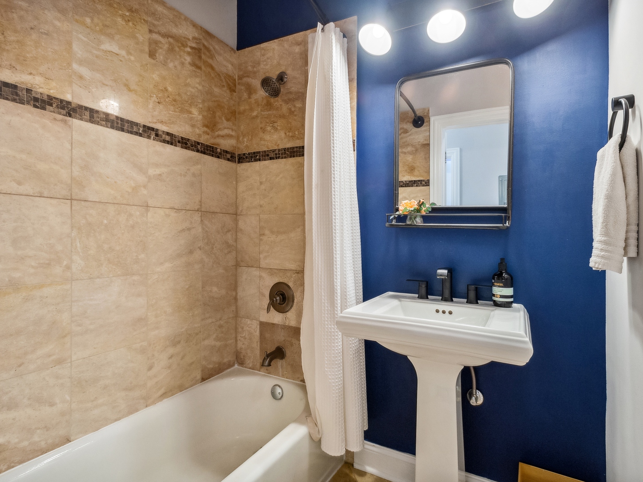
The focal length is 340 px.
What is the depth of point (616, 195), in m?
0.960
